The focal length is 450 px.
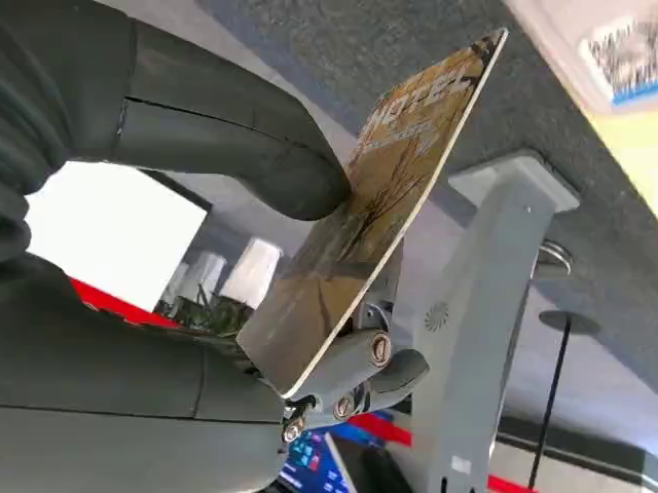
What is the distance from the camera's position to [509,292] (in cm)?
123.8

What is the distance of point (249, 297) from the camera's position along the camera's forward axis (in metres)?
2.63

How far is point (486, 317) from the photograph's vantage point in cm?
117.9

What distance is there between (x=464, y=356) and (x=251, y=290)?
1727 millimetres

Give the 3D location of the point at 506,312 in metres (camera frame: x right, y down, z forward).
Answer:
(0.491, 0.184, 1.223)

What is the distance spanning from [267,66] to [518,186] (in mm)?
826

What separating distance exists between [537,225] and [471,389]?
0.54 meters

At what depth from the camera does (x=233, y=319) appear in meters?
2.58

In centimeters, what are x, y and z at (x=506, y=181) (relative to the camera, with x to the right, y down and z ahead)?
(53.0, -19.5, 132.2)

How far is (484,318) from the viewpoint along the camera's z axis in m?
1.18

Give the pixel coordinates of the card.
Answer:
(380, 195)

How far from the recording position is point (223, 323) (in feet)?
8.45

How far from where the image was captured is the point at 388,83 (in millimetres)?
1223

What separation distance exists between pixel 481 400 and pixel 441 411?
0.15m

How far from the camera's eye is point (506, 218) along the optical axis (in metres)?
1.26
